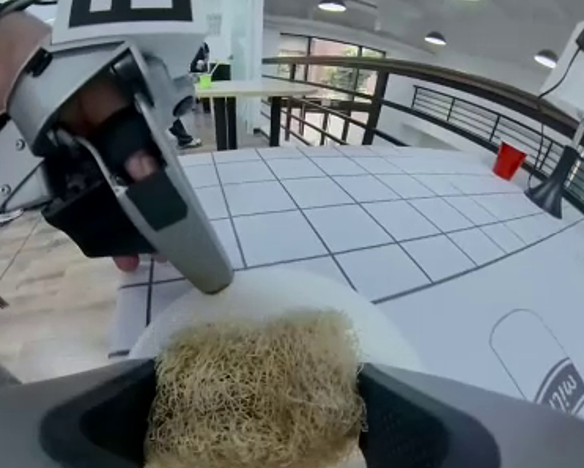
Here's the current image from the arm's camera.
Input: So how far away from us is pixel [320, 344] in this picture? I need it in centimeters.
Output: approximately 8.3 centimetres
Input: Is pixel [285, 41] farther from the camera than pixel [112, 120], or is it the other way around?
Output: pixel [285, 41]
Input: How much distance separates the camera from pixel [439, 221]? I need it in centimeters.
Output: approximately 25.0 centimetres
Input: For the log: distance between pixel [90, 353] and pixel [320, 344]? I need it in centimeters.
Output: approximately 114.2 centimetres
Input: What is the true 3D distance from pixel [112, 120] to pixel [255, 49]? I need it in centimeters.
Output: approximately 336.7 centimetres
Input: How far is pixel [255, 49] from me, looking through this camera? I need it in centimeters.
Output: approximately 257.2 centimetres
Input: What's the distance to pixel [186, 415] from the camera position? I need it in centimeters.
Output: approximately 5.9 centimetres
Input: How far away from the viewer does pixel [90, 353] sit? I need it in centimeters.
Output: approximately 71.5 centimetres
